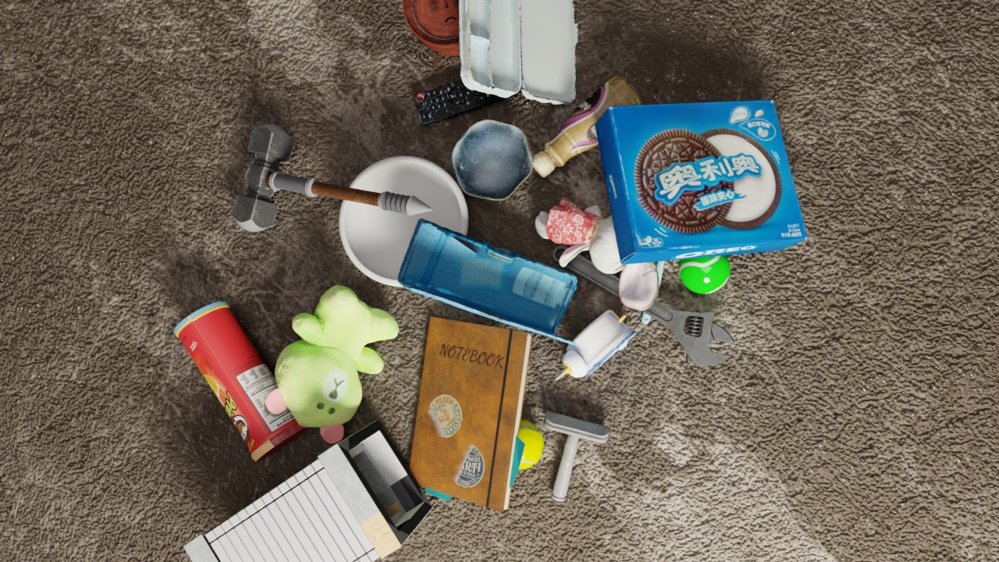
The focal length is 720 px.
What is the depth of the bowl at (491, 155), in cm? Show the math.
Opposite edges: (491, 119), (491, 200)
Actual size parallel to the image plane ≈ 11.1 cm
Size in pixels = 200 - 119 = 81 px
Depth = focal length * actual size / size in pixels = 720 * 11.1 / 81 = 98.7 cm
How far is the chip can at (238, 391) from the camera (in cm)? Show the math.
Opposite edges: (196, 310), (281, 445)
Actual size parallel to the image plane ≈ 22.2 cm
Size in pixels = sqrt((281 - 196)^2 + (445 - 310)^2) = 160 px
Depth = focal length * actual size / size in pixels = 720 * 22.2 / 160 = 99.9 cm
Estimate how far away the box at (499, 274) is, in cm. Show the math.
Opposite edges: (406, 251), (567, 309)
Actual size parallel to the image plane ≈ 21.8 cm
Size in pixels = sqrt((567 - 406)^2 + (309 - 251)^2) = 171 px
Depth = focal length * actual size / size in pixels = 720 * 21.8 / 171 = 91.8 cm
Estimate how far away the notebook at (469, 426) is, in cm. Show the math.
Opposite edges: (480, 324), (457, 498)
Actual size parallel to the image plane ≈ 23.6 cm
Size in pixels = sqrt((480 - 457)^2 + (498 - 324)^2) = 176 px
Depth = focal length * actual size / size in pixels = 720 * 23.6 / 176 = 96.5 cm
